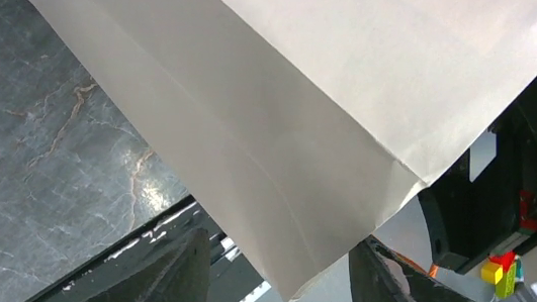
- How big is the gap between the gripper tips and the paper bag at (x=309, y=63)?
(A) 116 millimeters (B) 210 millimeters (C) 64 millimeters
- (C) 64 millimeters
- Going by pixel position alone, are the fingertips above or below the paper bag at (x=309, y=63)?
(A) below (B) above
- (A) below
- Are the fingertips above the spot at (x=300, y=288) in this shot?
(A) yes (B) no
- (A) yes
